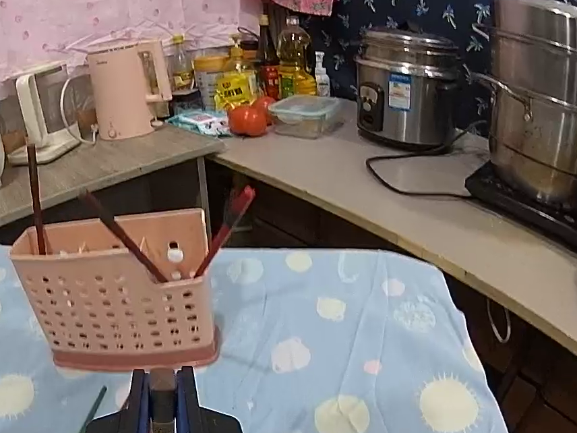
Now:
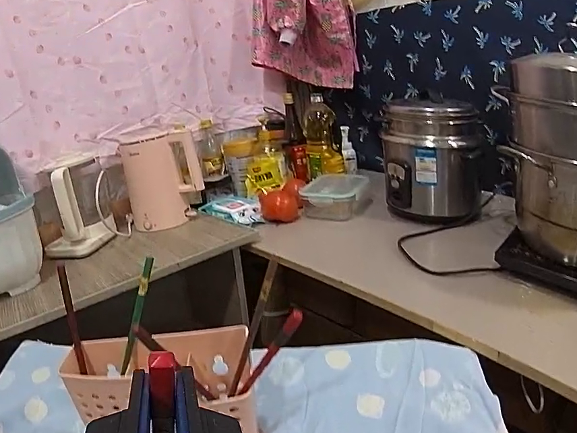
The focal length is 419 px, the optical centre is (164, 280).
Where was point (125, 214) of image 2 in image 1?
[90, 124]
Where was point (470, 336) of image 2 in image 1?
[436, 253]
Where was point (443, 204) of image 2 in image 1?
[415, 131]
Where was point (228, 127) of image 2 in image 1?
[201, 44]
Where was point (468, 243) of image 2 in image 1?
[439, 170]
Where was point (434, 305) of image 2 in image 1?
[400, 221]
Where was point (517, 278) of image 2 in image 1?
[487, 208]
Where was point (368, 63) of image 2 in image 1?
out of view
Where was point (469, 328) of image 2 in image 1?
[436, 245]
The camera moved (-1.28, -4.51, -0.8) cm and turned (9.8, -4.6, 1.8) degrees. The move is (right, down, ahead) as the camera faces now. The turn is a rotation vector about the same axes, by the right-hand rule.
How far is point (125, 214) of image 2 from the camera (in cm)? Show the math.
Same point in image 1: (90, 124)
Lens distortion: too large to triangulate
Depth ≈ 113.7 cm
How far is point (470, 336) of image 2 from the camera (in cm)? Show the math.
Same point in image 1: (436, 253)
Lens distortion: too large to triangulate
Depth ≈ 45.4 cm
